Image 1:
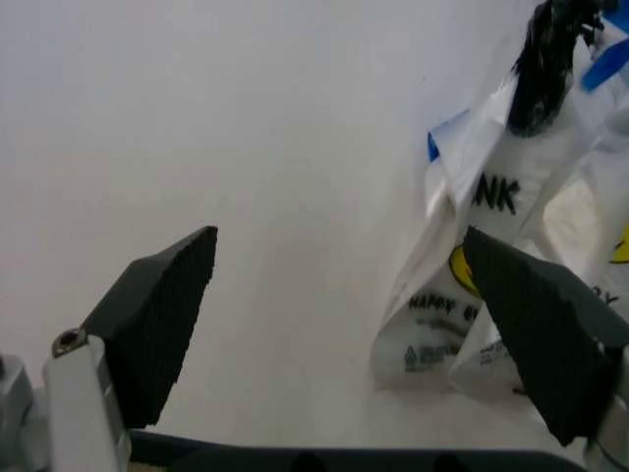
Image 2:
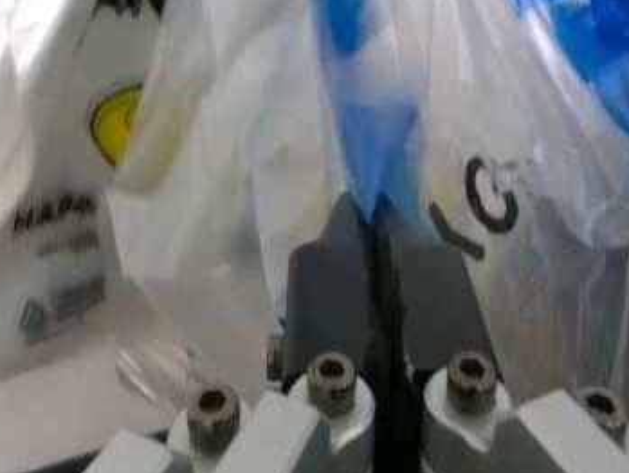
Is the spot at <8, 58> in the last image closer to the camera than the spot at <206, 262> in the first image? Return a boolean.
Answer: false
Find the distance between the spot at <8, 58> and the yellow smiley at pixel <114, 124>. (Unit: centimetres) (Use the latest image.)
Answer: 12.2 cm
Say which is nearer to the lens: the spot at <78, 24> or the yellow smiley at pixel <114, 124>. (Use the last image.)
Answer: the spot at <78, 24>
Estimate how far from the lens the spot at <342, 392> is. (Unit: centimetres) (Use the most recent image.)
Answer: 8.9 cm
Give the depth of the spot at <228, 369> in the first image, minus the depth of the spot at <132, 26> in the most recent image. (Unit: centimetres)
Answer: 14.6 cm
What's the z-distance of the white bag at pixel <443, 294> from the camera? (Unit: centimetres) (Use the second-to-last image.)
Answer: 48.0 cm
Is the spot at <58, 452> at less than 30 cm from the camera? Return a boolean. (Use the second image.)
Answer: false
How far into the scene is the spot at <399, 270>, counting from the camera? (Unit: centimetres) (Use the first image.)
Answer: 48.5 cm
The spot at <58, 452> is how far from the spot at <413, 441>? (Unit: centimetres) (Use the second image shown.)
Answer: 56.3 cm
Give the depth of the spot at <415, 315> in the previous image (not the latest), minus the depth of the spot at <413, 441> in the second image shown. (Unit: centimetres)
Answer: 38.5 cm
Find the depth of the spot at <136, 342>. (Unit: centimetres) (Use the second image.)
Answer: 52.4 cm
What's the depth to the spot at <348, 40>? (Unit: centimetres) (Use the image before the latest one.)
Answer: 42.0 cm
